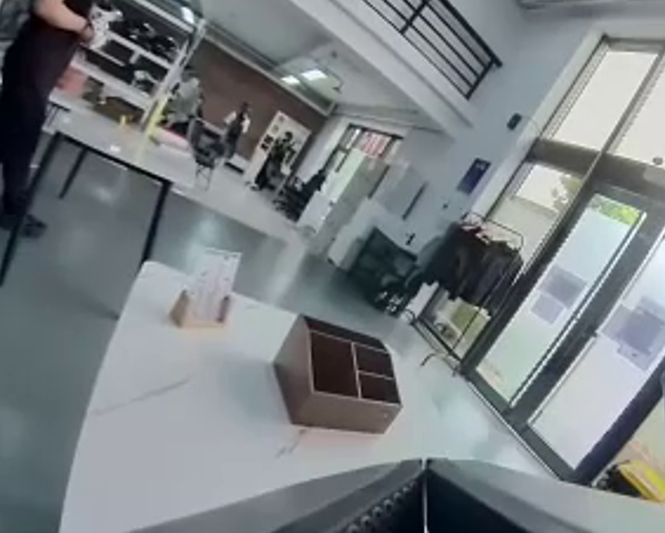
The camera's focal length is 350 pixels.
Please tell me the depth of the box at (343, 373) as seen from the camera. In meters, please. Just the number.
0.64
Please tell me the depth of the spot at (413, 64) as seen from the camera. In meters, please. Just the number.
3.86
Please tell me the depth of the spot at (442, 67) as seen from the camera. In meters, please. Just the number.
4.24
